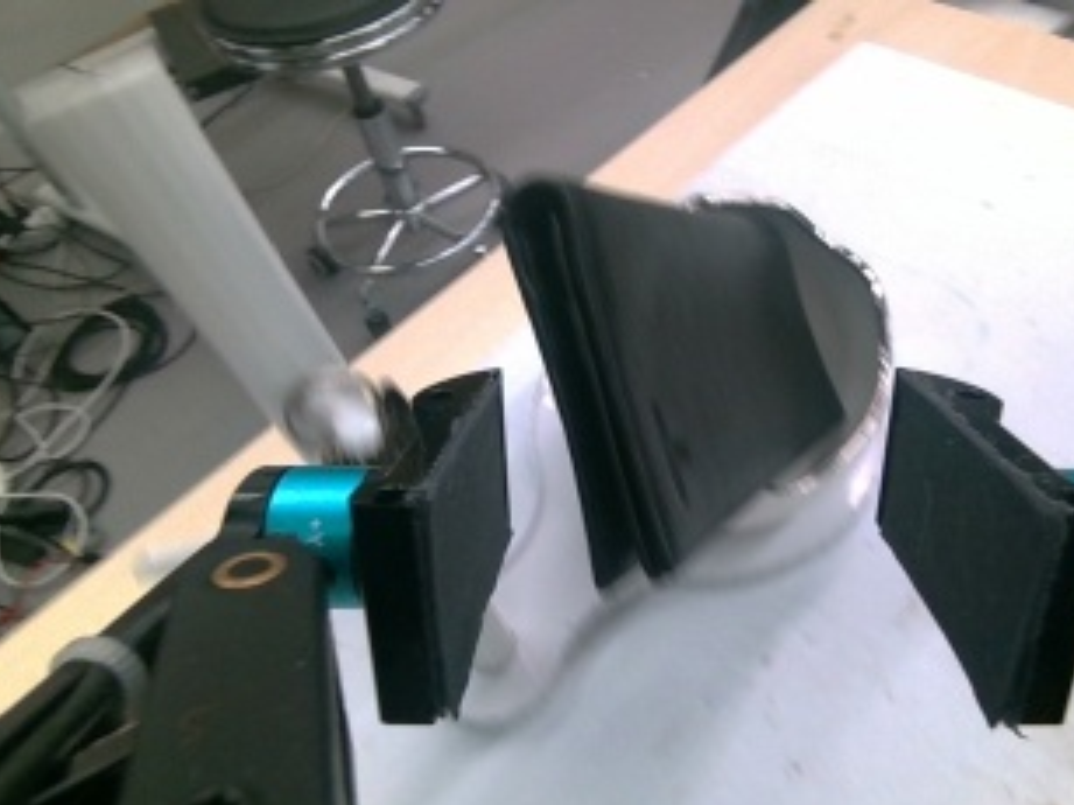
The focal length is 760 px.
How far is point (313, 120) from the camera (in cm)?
166.8
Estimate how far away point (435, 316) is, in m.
0.46
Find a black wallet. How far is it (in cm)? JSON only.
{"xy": [697, 400], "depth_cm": 19.9}
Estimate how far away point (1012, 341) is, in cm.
38.7
